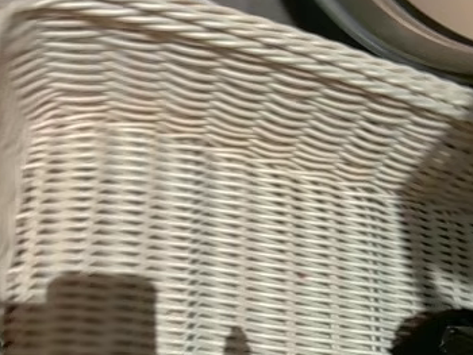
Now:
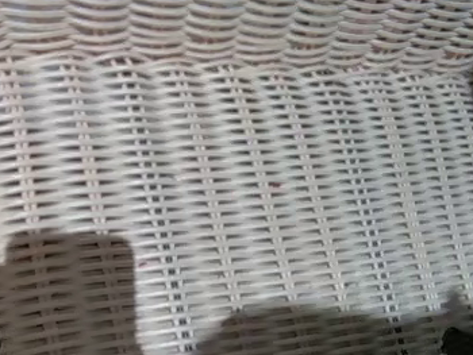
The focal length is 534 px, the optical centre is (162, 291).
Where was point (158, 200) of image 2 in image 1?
[195, 263]
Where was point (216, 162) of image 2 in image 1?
[253, 243]
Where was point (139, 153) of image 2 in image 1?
[190, 220]
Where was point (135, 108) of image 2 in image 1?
[196, 183]
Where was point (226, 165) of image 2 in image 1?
[261, 248]
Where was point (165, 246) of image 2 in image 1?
[190, 303]
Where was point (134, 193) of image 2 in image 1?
[176, 252]
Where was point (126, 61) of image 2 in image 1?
[199, 143]
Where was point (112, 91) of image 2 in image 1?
[181, 164]
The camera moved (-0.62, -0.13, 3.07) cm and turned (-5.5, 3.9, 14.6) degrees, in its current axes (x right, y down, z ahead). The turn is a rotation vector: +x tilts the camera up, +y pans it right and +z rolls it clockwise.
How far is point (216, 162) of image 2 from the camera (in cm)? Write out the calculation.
Match in image 1: (253, 243)
Lens distortion: small
Corrected for the turn = (253, 243) rotated by (5.5, -3.9, -14.6) degrees = (196, 175)
Parallax in x = 196 - 216 = -20 px
Pixels from centre = 196 - 162 = 34 px
Depth = (focal length * move right - pixels from centre * move ahead) / parallax = (534 * (-0.62) - 34 * 3.07) / (-20) = (-331.08 - 104.38) / (-20) = -435.46 / (-20) = 21.8 cm
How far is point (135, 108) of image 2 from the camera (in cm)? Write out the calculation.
Match in image 1: (196, 183)
Lens distortion: small
Corrected for the turn = (196, 183) rotated by (5.5, -3.9, -14.6) degrees = (125, 128)
Parallax in y = 128 - 108 = 20 px
Pixels from centre = 128 - 291 = -163 px
Depth = (focal length * move down - pixels from centre * move ahead) / parallax = (534 * (-0.13) - (-163) * 3.07) / 20 = (-69.42 - (-500.41)) / 20 = 430.99 / 20 = 21.5 cm
